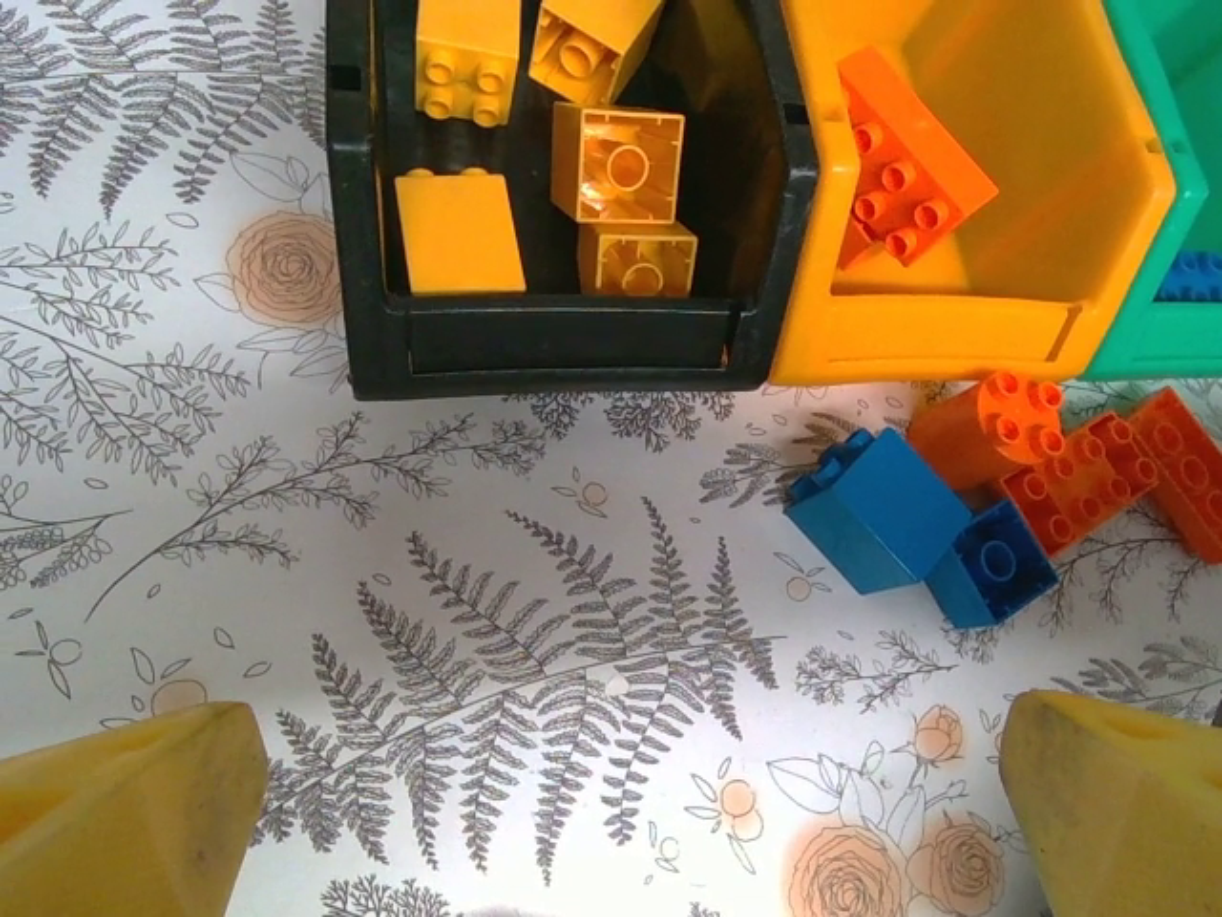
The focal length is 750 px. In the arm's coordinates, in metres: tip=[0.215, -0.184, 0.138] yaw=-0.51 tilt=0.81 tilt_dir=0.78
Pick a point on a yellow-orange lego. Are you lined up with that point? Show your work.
Yellow-orange lego: pixel (464, 39)
Going straight down, the gripper lands at: (505, 719)
Offset right in the image ≈ -0.024 m
Offset up in the image ≈ 0.199 m
Image right, in the arm's axes = (cos(yaw), sin(yaw)) = (cos(-0.51), sin(-0.51)) = (0.873, -0.488)
Image up, in the arm's axes = (-sin(yaw), cos(yaw)) = (0.488, 0.873)
Move = offset right × image right + offset up × image up = -0.024 × (0.873, -0.488) + 0.199 × (0.488, 0.873) = (0.076, 0.185) m
Goal = tip + move = (0.215, -0.184) + (0.076, 0.185) = (0.291, 0.001) m
Length of the move = √(0.076² + 0.185²) = 0.200 m
Lined up (within 0.02 m)? 0.200 ≥ 0.02, so no
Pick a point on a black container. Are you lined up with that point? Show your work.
Black container: pixel (718, 65)
Going straight down, the gripper lands at: (505, 719)
Offset right in the image ≈ 0.050 m
Offset up in the image ≈ 0.186 m
Image right, in the arm's axes = (cos(yaw), sin(yaw)) = (cos(-0.51), sin(-0.51)) = (0.873, -0.488)
Image up, in the arm's axes = (-sin(yaw), cos(yaw)) = (0.488, 0.873)
Move = offset right × image right + offset up × image up = 0.050 × (0.873, -0.488) + 0.186 × (0.488, 0.873) = (0.134, 0.138) m
Goal = tip + move = (0.215, -0.184) + (0.134, 0.138) = (0.349, -0.046) m
Length of the move = √(0.134² + 0.138²) = 0.192 m
Lined up (within 0.02 m)? 0.192 ≥ 0.02, so no
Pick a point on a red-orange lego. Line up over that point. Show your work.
Red-orange lego: pixel (923, 186)
Going straight down, the gripper lands at: (505, 719)
Offset right in the image ≈ 0.117 m
Offset up in the image ≈ 0.155 m
Image right, in the arm's axes = (cos(yaw), sin(yaw)) = (cos(-0.51), sin(-0.51)) = (0.873, -0.488)
Image up, in the arm's axes = (-sin(yaw), cos(yaw)) = (0.488, 0.873)
Move = offset right × image right + offset up × image up = 0.117 × (0.873, -0.488) + 0.155 × (0.488, 0.873) = (0.178, 0.078) m
Goal = tip + move = (0.215, -0.184) + (0.178, 0.078) = (0.393, -0.106) m
Length of the move = √(0.178² + 0.078²) = 0.194 m
Lined up before the move (within 0.02 m)? 0.194 ≥ 0.02, so no
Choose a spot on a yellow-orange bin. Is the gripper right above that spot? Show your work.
Yellow-orange bin: pixel (1024, 77)
Going straight down, the gripper lands at: (505, 719)
Offset right in the image ≈ 0.170 m
Offset up in the image ≈ 0.213 m
Image right, in the arm's axes = (cos(yaw), sin(yaw)) = (cos(-0.51), sin(-0.51)) = (0.873, -0.488)
Image up, in the arm's axes = (-sin(yaw), cos(yaw)) = (0.488, 0.873)
Move = offset right × image right + offset up × image up = 0.170 × (0.873, -0.488) + 0.213 × (0.488, 0.873) = (0.252, 0.103) m
Goal = tip + move = (0.215, -0.184) + (0.252, 0.103) = (0.467, -0.081) m
Length of the move = √(0.252² + 0.103²) = 0.272 m
Lined up (within 0.02 m)? 0.272 ≥ 0.02, so no
